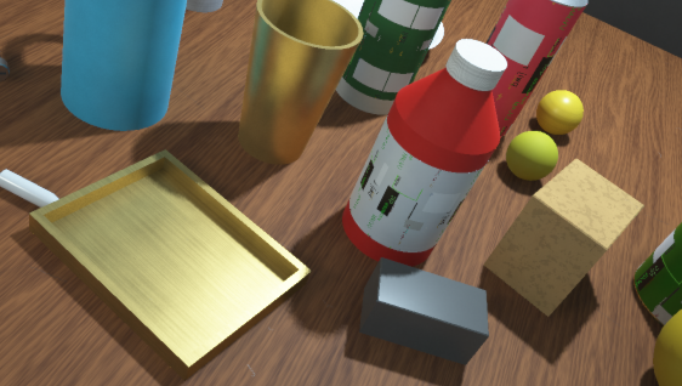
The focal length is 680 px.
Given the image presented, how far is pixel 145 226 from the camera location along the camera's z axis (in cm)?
39.7

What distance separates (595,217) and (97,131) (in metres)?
0.325

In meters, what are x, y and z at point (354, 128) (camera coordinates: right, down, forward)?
(0.011, -0.051, 0.544)

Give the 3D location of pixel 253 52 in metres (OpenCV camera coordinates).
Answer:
(-0.056, -0.089, 0.434)

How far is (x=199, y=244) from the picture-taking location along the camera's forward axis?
40.0 cm

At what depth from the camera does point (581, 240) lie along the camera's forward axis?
1.378 ft

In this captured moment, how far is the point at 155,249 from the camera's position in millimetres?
387

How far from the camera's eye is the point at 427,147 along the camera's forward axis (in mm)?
383

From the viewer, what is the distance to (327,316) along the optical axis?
0.396 m

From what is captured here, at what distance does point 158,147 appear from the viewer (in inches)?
17.88

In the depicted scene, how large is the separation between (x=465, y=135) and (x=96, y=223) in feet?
0.708

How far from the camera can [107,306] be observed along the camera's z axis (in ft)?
1.156

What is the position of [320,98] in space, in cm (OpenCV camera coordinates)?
(-1.3, -6.1, 44.4)

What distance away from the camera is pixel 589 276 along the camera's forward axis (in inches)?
19.74
